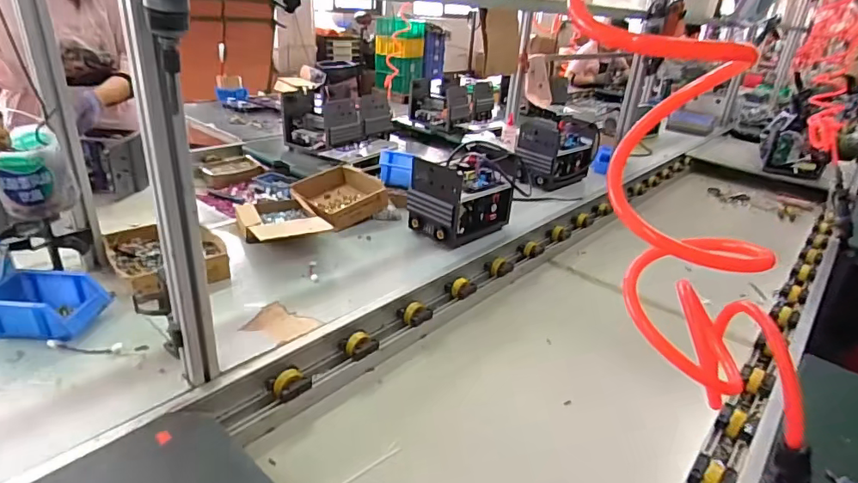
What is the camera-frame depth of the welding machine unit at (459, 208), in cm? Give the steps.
Edges: (406, 201), (512, 201)
Real size across the view ≈ 26.9 cm
Size in pixels = 512 - 406 = 106 px
Focal length ≈ 500 px
Depth = focal length × real size / size in pixels = 500 × 26.9 / 106 = 126.9 cm
